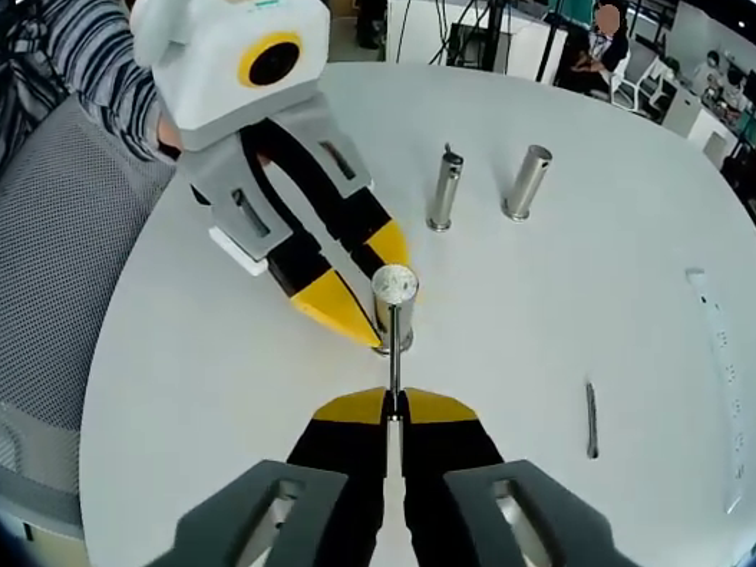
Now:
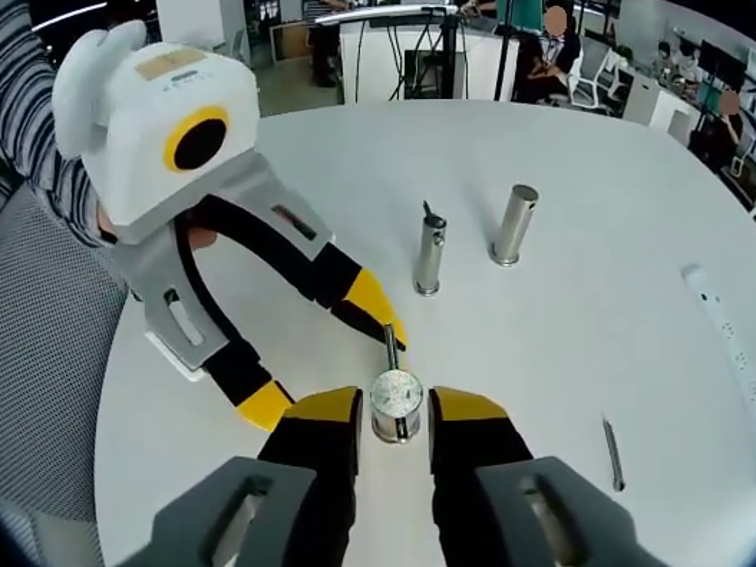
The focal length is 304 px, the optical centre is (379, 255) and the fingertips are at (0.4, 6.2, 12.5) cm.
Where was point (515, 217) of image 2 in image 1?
[529, 174]
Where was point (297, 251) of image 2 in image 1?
[333, 188]
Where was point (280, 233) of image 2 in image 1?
[322, 167]
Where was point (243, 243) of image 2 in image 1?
[286, 171]
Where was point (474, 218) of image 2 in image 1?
[492, 175]
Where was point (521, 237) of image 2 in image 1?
[533, 194]
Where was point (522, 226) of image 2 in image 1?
[535, 183]
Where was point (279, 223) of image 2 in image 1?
[323, 158]
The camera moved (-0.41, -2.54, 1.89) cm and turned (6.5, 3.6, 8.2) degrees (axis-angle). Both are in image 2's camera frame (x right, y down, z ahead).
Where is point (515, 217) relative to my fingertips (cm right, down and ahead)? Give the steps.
Same point in image 1: (529, 174)
Lens distortion: too large to triangulate
Depth ≈ 19.7 cm
Right of the camera ≈ 9.6 cm
Down from the camera ≈ -2.7 cm
Offset = (right, down, depth) - fingertips = (9.6, -2.7, 19.7) - (0.4, 6.2, 12.5) = (9.2, -8.9, 7.2) cm
Is that point where the fingertips would close? no
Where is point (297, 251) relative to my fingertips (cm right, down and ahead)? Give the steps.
Same point in image 1: (333, 188)
Lens distortion: too large to triangulate
Depth ≈ 14.2 cm
Right of the camera = (x - centre x) · depth / focal length = (297 - 379) · 14.2 / 304 = -3.8 cm
Down from the camera = (y - centre y) · depth / focal length = (251 - 255) · 14.2 / 304 = -0.2 cm
Offset = (right, down, depth) - fingertips = (-3.8, -0.2, 14.2) - (0.4, 6.2, 12.5) = (-4.2, -6.4, 1.7) cm
Is that point where the fingertips would close? no
